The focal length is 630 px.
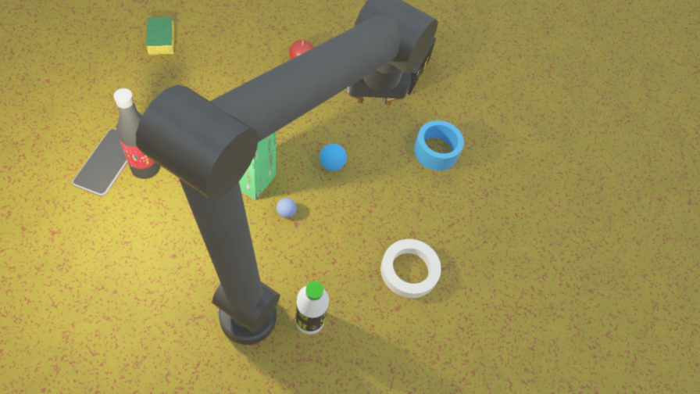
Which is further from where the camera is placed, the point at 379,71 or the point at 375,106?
the point at 375,106

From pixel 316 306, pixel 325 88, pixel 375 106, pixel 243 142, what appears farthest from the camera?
pixel 375 106

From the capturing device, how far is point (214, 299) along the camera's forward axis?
1056mm

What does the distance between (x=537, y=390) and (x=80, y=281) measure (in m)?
0.866

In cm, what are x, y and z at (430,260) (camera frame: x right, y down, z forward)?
(15.8, 12.5, 123.4)

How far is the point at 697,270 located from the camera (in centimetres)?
131.7

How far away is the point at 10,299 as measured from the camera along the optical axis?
113.1cm

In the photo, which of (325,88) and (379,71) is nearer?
(325,88)

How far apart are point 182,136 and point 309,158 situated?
30.88 inches

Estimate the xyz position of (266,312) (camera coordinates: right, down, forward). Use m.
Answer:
(-0.142, 0.196, 1.064)

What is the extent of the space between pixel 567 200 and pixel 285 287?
2.114 feet

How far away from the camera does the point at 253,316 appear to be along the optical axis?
40.71 inches

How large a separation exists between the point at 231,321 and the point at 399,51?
0.583 meters

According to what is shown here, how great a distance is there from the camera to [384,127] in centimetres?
141.7

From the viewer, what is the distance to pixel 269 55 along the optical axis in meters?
1.487

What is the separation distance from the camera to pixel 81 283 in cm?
116.0

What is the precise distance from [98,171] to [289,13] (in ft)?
2.019

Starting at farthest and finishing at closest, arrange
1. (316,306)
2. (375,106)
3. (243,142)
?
(375,106), (316,306), (243,142)

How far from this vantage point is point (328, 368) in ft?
3.708

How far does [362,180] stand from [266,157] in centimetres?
23.3

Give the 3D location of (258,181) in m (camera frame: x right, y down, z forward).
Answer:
(-0.182, -0.030, 1.243)

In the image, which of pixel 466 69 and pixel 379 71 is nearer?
pixel 379 71

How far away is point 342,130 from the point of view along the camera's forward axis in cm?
139.9
